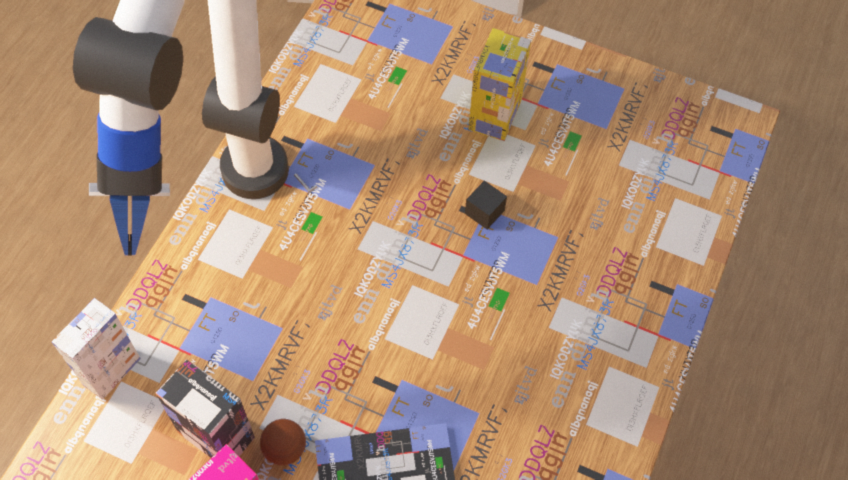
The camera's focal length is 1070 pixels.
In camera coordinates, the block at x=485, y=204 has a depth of 6 ft.
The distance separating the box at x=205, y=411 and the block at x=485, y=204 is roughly 2 ft.
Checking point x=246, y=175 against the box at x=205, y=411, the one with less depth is the box at x=205, y=411.
